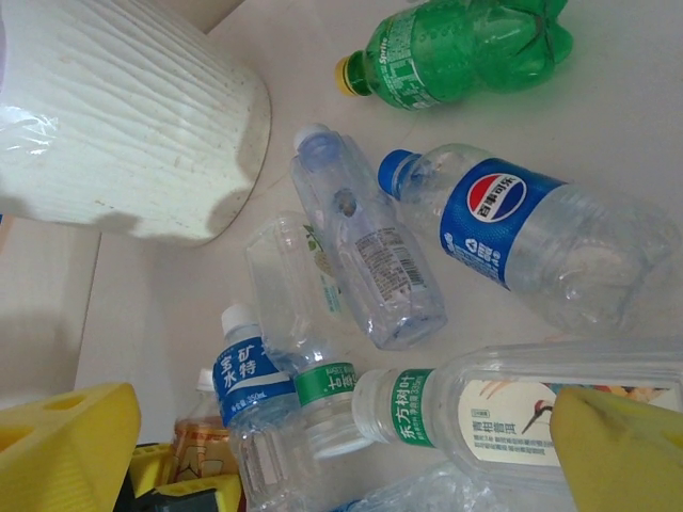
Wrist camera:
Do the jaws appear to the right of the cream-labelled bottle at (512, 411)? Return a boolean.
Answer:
False
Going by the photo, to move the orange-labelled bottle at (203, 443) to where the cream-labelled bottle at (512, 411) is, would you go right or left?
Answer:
Right
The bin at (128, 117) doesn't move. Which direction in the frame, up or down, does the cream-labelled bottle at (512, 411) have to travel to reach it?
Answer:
Up
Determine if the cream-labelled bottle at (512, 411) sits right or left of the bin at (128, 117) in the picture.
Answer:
Right
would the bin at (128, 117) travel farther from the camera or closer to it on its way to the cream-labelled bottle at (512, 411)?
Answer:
Closer
